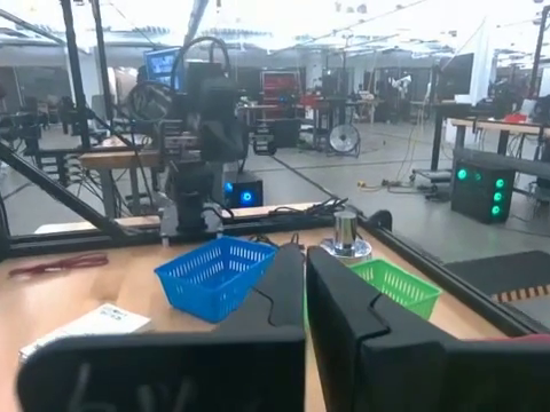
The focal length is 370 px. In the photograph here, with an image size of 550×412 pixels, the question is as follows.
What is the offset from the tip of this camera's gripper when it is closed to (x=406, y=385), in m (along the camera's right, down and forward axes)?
(0.005, 0.004, -0.064)

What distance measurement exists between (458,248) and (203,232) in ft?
8.789

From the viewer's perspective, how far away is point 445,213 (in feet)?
12.163

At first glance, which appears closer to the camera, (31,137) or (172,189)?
(172,189)

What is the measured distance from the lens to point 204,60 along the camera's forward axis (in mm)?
596

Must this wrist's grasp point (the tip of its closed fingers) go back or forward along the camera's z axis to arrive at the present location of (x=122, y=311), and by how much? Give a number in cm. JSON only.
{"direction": "forward", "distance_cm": 37.9}

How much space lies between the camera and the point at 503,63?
3986mm

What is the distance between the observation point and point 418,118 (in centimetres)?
465.3

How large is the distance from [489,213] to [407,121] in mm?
1769

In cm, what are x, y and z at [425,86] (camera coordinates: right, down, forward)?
(185.0, -147.1, 452.5)

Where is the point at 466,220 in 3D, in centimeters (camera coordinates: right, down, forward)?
(182.1, 13.5, 350.5)

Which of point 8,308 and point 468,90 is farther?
point 468,90

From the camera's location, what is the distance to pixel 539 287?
2.293 metres

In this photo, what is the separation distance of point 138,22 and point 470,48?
3.603m

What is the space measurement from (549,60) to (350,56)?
6.727 ft

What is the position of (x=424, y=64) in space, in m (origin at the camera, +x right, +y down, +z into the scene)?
(1.819, -1.723, 4.477)

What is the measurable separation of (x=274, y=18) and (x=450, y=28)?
206.0cm

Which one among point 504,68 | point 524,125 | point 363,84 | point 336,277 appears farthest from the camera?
point 363,84

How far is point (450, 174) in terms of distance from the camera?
13.269 feet

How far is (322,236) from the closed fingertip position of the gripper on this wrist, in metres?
0.672

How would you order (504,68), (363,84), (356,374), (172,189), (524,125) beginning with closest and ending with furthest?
(356,374) → (172,189) → (524,125) → (504,68) → (363,84)

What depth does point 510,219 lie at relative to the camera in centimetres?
345.2

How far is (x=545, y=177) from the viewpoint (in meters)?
3.141

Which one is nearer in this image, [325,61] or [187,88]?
[187,88]

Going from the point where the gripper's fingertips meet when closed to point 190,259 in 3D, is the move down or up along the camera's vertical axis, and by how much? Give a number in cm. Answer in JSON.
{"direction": "down", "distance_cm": 6.3}

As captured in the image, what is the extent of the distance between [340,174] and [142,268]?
4.175m

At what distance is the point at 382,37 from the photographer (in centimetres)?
447.2
